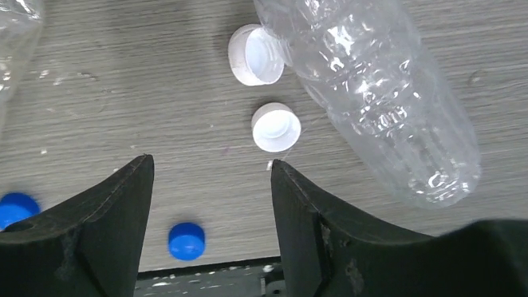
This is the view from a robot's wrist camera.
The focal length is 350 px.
> Suppose the robot picks up the white cap at pixel (275, 123), then the blue cap at pixel (186, 235). Which way does its hand move between the picks, right or left?
a. left
b. right
a
> If the robot's rightward approach in the camera view was meant to end in line with the white cap at pixel (275, 123), which error did it make, overshot or stopped short?
a. stopped short
b. overshot
a
> Which side of the bottle at pixel (333, 15) do I put my fingers on to slide it closer to the gripper, left or right, in the camera view?
a. left
b. right
b
> Suppose a hand presses on the camera-view right side of the bottle at pixel (333, 15) and shoves it sideways; will the bottle at pixel (333, 15) go toward the gripper or away from the gripper?
a. toward the gripper
b. away from the gripper
a
